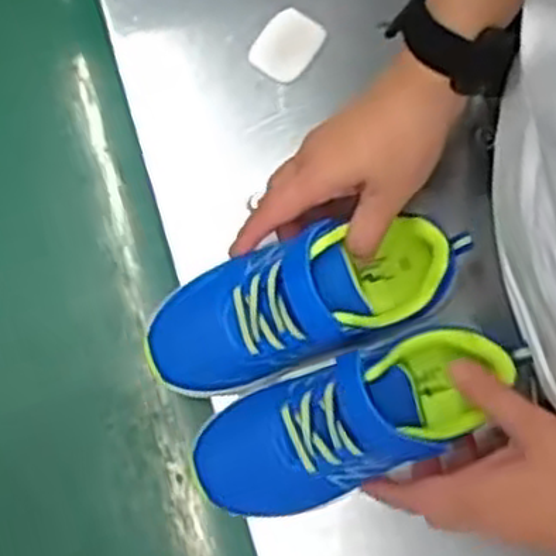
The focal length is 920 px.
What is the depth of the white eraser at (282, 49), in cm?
59.7
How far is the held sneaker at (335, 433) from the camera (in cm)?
51.7
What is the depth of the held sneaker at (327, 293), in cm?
53.0
